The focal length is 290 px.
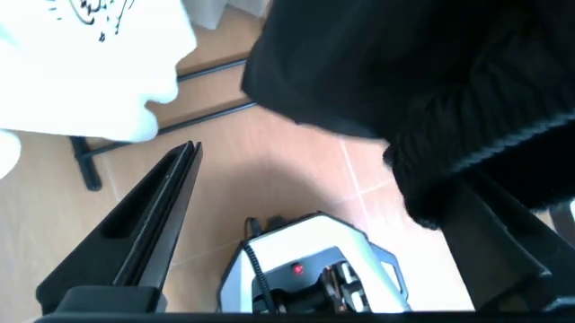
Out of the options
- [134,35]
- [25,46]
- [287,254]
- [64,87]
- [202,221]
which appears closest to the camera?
[25,46]

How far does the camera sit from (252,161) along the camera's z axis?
1075 millimetres

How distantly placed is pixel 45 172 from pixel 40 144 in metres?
0.098

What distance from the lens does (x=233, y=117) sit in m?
1.079

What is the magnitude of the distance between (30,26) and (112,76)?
7.37 inches

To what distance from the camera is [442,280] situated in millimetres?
1146

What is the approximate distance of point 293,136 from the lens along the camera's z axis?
1.106 m

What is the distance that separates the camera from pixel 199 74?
1062mm

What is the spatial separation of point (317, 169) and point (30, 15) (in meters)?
0.918

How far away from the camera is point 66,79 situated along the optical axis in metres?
0.346

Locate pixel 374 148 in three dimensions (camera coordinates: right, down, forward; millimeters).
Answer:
(348, -54, 1156)

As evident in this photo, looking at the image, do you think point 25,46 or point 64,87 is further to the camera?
point 64,87

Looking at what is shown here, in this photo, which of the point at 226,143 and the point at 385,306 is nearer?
the point at 385,306

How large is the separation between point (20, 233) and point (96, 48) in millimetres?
896

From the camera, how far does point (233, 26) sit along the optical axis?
1.109 metres

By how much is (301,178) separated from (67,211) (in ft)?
2.631

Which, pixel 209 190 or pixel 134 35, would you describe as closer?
pixel 134 35

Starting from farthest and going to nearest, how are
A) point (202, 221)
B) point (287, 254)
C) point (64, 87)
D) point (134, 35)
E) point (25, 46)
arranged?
1. point (202, 221)
2. point (287, 254)
3. point (134, 35)
4. point (64, 87)
5. point (25, 46)

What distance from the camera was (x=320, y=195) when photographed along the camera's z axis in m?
1.102

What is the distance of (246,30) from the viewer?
1116 mm

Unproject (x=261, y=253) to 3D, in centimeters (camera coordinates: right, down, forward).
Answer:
(-6.4, 24.8, 79.6)

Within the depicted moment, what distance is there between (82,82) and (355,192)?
93.9 centimetres

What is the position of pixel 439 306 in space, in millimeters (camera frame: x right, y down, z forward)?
(602, 566, 1138)
